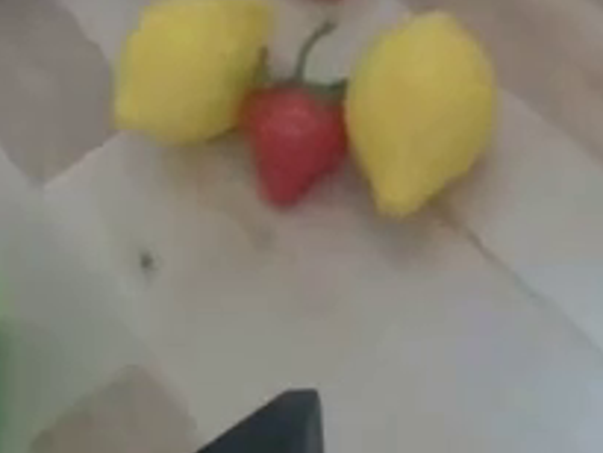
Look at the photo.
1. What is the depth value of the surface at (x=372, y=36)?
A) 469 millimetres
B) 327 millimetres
B
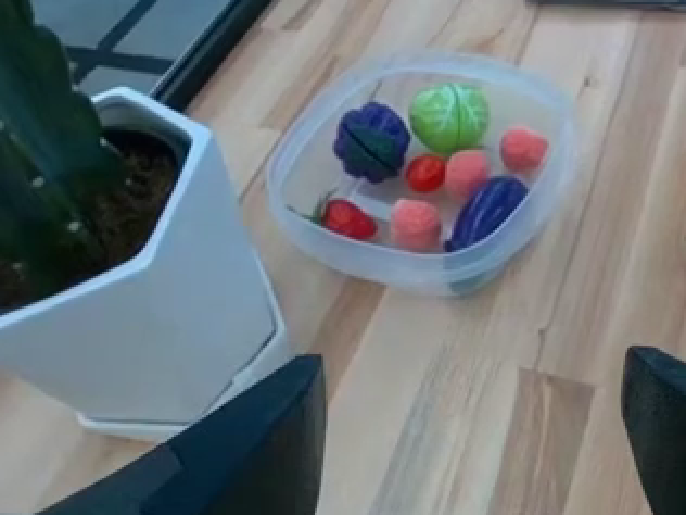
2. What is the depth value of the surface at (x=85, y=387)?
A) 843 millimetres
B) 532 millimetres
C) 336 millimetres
C
